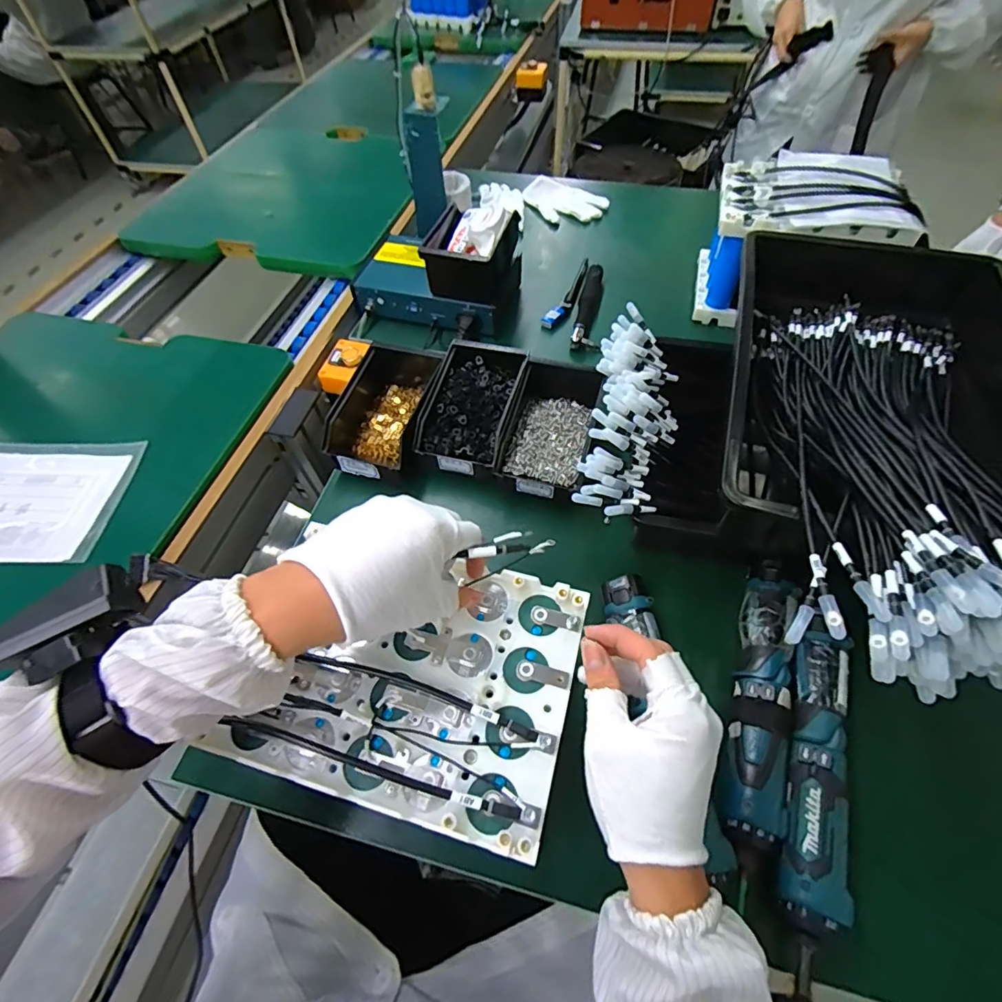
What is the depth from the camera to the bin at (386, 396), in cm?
65.3
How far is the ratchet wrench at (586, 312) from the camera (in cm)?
80.2
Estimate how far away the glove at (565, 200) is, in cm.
98.5
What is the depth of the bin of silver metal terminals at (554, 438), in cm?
62.2
